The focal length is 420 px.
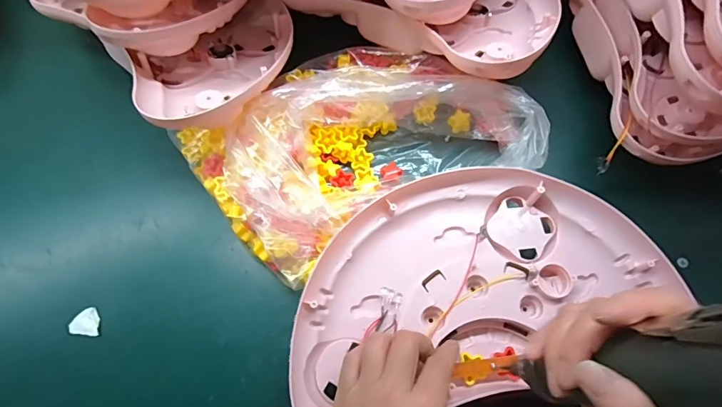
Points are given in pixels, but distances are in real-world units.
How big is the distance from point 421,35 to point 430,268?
0.249 metres

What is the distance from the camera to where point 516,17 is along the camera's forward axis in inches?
19.22

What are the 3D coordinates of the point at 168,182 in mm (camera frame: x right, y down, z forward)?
(-214, -23, 464)

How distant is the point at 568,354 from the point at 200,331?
0.330 metres

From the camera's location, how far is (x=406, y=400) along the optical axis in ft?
0.952

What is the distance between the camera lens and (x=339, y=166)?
46.7cm

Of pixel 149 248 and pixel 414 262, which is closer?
pixel 414 262

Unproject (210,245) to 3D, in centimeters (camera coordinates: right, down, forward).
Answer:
(-15.8, 4.4, 44.0)

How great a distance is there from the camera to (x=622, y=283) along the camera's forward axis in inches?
15.20

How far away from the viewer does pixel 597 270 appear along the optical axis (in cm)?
39.3

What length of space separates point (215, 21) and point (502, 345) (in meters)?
0.437

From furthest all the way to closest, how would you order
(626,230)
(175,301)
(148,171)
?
(148,171)
(175,301)
(626,230)

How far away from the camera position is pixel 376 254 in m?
0.393

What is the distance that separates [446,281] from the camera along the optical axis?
1.265 ft

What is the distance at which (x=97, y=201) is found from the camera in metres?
0.462

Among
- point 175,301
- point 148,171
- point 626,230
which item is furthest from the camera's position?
point 148,171

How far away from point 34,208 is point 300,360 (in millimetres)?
352

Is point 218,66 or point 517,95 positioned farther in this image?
point 218,66

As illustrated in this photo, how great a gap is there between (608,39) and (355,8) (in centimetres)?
28.2

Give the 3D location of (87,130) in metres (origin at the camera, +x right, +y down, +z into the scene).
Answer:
(-0.322, -0.086, 0.493)

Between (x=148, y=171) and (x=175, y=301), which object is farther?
(x=148, y=171)

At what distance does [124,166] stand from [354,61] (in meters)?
0.289

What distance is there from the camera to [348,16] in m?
0.508
